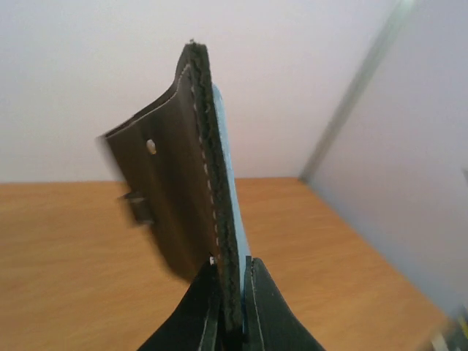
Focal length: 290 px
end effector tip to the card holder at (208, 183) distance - 42 millimeters
